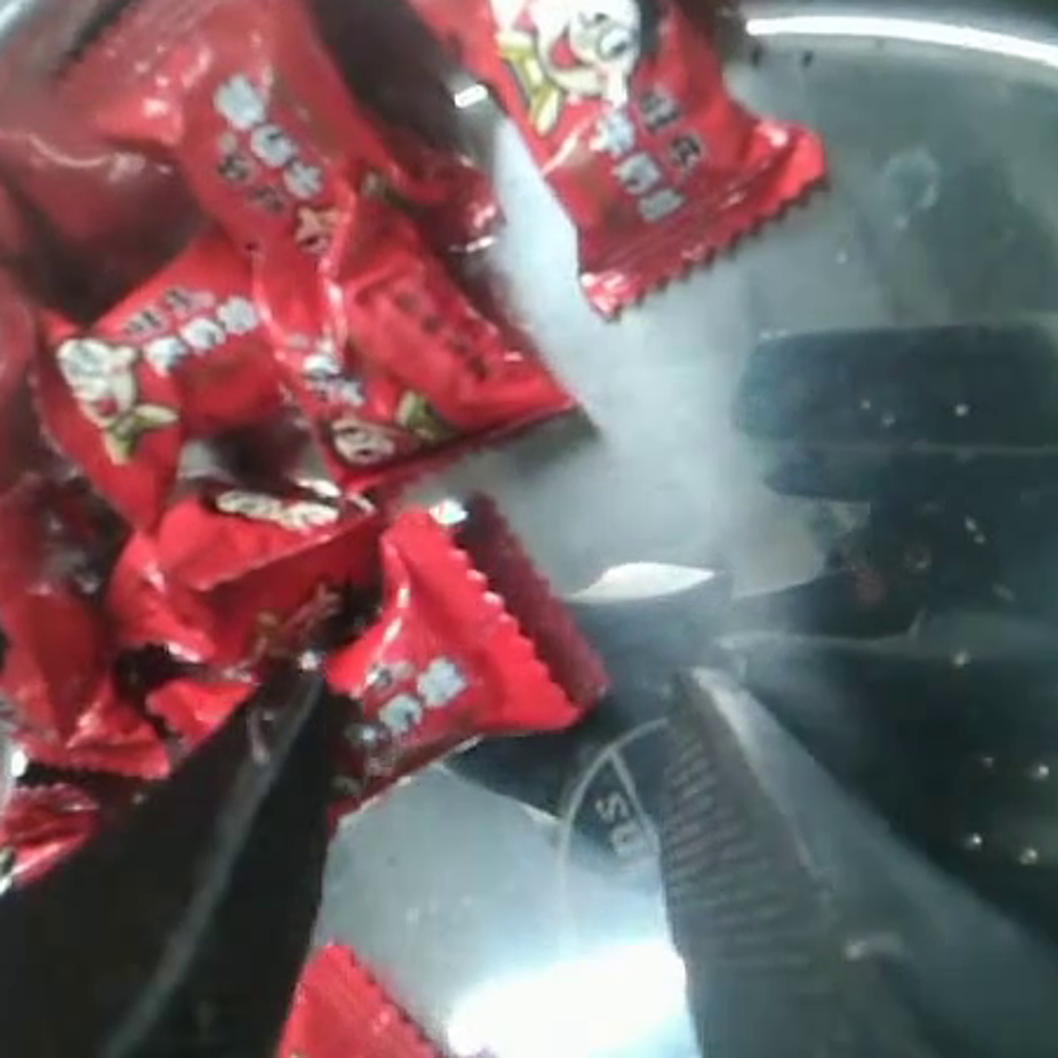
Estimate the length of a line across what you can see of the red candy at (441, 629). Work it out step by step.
Physical size ~ 2.5 cm
Edge pixels: (401, 516), (479, 735)
Size in pixels = sqrt((479 - 401)**2 + (735 - 516)**2) = 232 px
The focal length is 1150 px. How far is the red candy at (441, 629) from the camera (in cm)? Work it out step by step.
Depth = focal length * physical size / size in pixels = 1150 * 2.5 / 232 = 12.4 cm
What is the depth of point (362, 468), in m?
0.132
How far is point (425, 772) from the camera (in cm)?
14.1
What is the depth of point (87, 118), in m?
0.125
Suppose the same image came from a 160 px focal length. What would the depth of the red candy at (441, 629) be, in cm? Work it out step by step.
Depth = focal length * physical size / size in pixels = 160 * 2.5 / 232 = 1.7 cm
